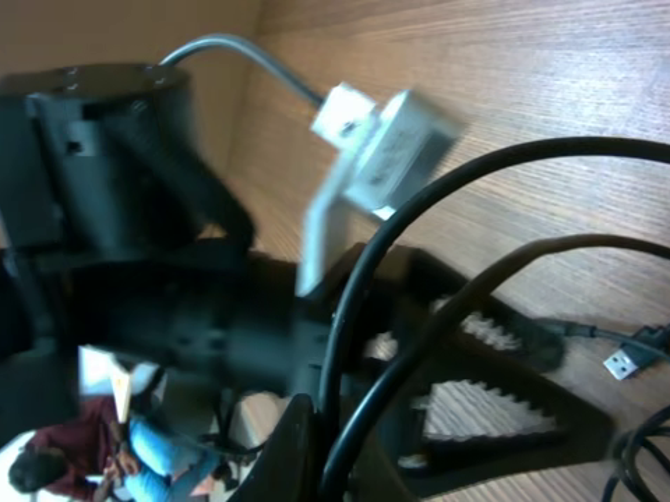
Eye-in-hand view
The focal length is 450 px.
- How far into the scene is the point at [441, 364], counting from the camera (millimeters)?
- about 138 mm
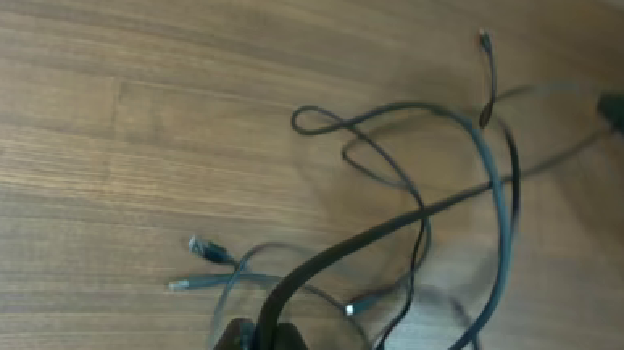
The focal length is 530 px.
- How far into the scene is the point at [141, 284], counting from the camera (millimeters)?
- about 384 mm
